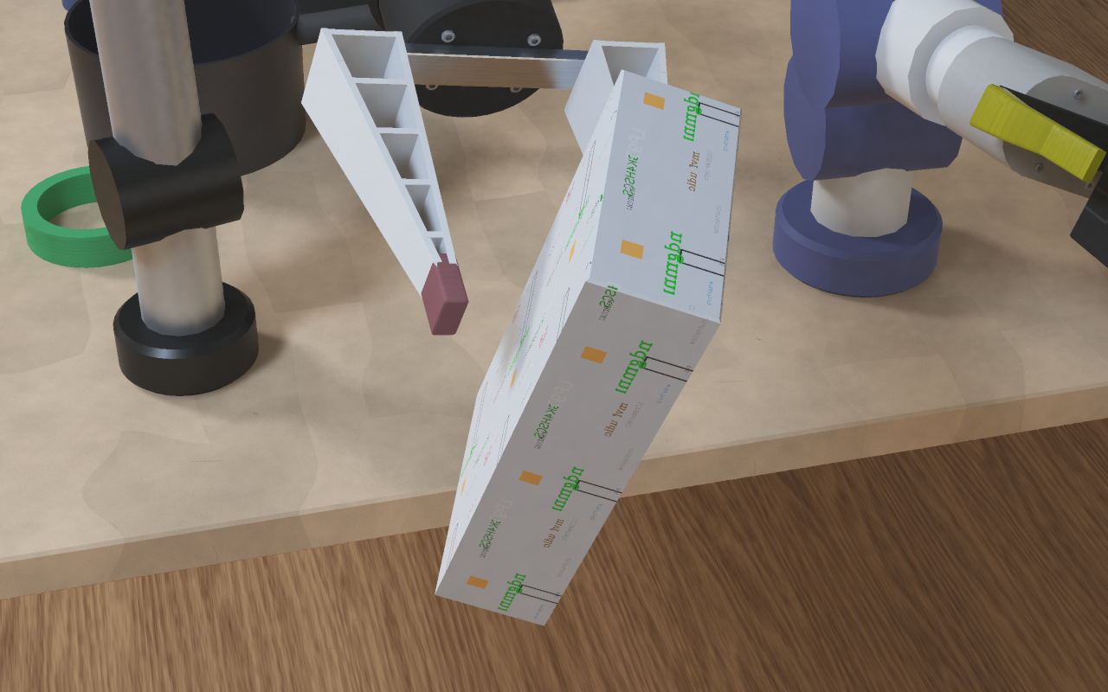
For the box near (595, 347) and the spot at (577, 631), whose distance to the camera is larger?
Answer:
The spot at (577, 631) is further away.
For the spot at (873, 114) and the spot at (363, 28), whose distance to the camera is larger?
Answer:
The spot at (363, 28) is further away.
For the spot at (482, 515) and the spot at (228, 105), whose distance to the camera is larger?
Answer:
The spot at (228, 105) is further away.
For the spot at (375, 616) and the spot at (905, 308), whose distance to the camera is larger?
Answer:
The spot at (375, 616) is further away.
